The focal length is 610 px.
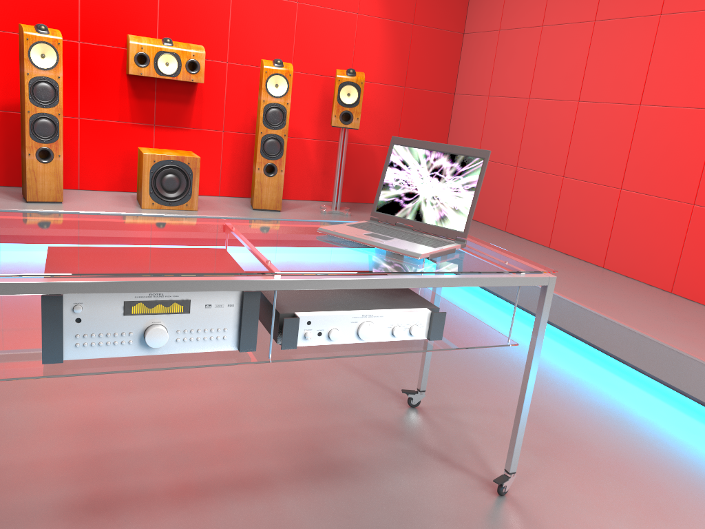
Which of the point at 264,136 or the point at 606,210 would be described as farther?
the point at 264,136

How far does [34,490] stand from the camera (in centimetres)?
158

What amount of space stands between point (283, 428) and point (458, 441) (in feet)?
1.93

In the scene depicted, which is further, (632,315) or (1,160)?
(1,160)

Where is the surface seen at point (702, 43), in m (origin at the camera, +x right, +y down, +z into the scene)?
(1.86, -1.17, 3.24)

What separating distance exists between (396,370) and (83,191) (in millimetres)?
2888

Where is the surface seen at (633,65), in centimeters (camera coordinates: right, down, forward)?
(168, -118, 364)

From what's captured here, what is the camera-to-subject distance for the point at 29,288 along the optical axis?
112cm

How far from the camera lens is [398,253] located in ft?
5.19

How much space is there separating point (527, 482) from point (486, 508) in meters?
0.22

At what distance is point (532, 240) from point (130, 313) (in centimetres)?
365

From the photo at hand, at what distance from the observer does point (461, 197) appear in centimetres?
178

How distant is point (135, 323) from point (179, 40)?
360 cm

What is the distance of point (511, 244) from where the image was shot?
4236 millimetres

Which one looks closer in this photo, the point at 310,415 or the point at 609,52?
the point at 310,415

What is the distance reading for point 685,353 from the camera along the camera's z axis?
2.45 metres

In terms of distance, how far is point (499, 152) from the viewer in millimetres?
4782

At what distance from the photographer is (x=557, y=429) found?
2235 millimetres

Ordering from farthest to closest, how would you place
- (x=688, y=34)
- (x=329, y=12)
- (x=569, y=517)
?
(x=329, y=12) → (x=688, y=34) → (x=569, y=517)

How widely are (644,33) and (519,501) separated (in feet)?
9.77

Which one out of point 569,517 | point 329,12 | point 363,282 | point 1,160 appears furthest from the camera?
point 329,12

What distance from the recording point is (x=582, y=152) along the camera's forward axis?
400 cm

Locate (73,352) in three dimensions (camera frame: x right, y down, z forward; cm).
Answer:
(-56, 18, 123)
